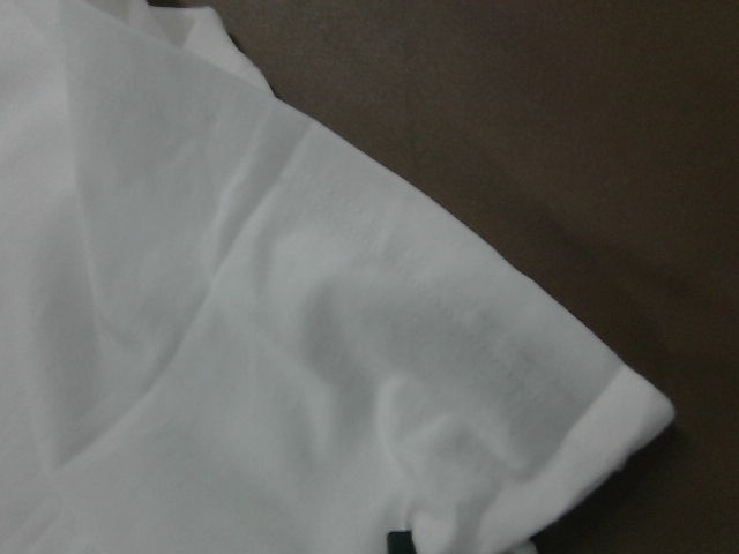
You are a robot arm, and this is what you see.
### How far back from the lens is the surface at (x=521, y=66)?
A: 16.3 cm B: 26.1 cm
A

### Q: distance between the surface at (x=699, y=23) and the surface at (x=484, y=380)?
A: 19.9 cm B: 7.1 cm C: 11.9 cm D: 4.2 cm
C

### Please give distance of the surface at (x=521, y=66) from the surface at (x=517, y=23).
1.4 cm

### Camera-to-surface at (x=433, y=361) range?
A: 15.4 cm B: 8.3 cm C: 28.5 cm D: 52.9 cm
A

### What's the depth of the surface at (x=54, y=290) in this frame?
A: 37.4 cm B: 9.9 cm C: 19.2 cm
C

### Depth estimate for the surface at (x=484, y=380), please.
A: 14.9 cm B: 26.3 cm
A

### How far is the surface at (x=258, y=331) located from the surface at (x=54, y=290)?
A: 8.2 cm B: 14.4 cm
A

